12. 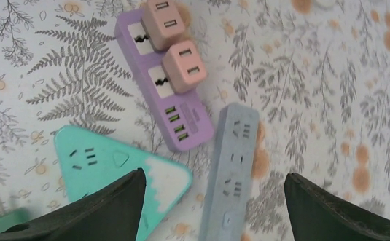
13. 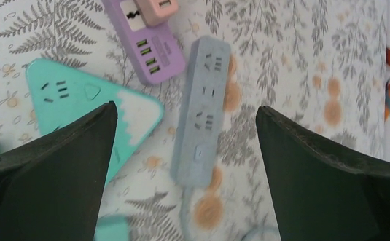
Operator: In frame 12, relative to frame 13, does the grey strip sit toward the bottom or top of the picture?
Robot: bottom
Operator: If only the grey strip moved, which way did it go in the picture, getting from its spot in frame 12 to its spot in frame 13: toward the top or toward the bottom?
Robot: toward the top
